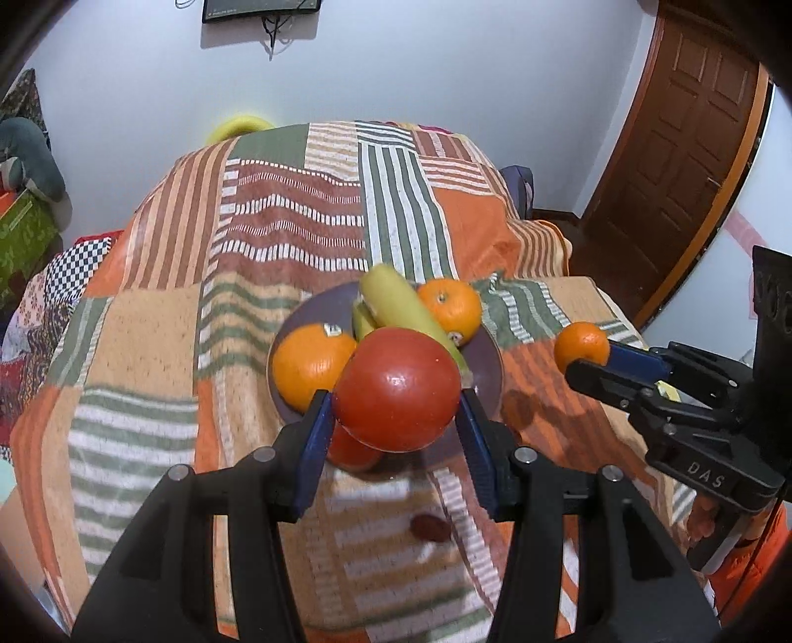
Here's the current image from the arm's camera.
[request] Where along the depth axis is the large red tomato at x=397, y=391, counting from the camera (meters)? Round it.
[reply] around 0.10 meters
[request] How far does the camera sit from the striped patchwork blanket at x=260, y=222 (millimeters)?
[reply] around 305 millimeters
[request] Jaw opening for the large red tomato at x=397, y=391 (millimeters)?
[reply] around 43 millimeters
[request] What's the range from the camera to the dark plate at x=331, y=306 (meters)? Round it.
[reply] around 0.27 meters
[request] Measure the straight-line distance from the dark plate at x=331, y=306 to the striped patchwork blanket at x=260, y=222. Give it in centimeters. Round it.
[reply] around 14 centimeters
